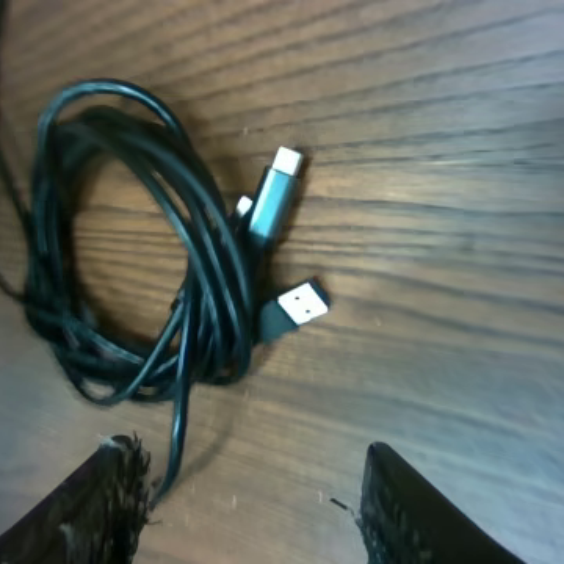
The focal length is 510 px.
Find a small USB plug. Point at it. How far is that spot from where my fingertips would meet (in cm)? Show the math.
Where the fingertips would meet: at (257, 466), depth ≈ 9.5 cm
Small USB plug: at (300, 304), depth ≈ 16.5 cm
Forward = object depth − fingertip depth = 16.5 − 9.5 = 7.0 cm
Right of the fingertips ≈ 1.4 cm
Down from the fingertips ≈ -2.7 cm
Straight-line distance = √(forward² + right² + down²) = √(7.0² + 1.4² + (-2.7)²) = 7.6 cm
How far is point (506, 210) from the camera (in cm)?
13.2
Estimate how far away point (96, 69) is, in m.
0.202
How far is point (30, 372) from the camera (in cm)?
27.4
